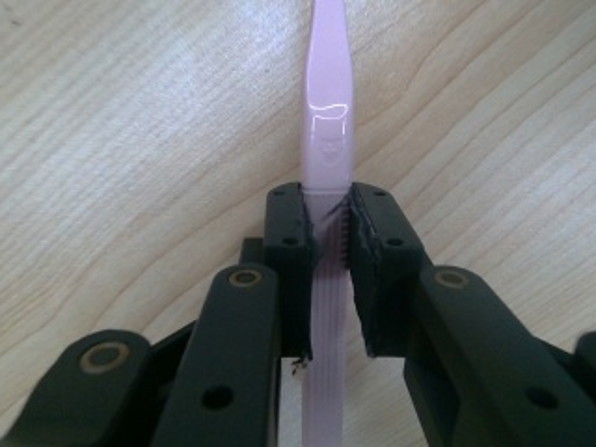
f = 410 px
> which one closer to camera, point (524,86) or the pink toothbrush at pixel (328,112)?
pink toothbrush at pixel (328,112)
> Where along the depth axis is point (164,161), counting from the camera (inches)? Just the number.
4.9
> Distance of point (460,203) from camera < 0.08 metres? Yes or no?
No
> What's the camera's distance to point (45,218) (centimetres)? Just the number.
12.6
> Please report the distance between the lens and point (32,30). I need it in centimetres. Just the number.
11.5
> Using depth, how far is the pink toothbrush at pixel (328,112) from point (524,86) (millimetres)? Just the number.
74
